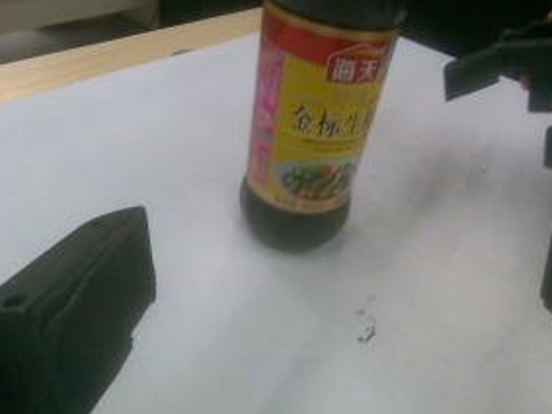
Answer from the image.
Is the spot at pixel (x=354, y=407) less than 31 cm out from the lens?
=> yes
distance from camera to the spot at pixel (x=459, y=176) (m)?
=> 0.330
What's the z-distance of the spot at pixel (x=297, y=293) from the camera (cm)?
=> 22.6
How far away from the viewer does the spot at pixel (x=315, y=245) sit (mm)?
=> 241
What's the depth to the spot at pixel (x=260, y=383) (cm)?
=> 18.9
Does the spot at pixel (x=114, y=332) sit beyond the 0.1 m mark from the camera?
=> no
